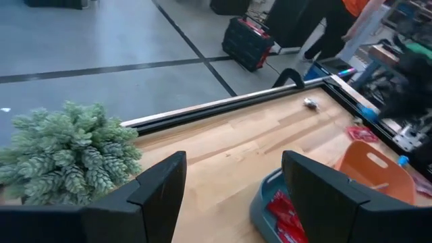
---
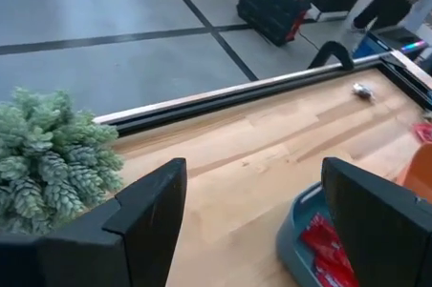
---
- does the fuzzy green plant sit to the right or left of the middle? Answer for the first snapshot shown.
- Left
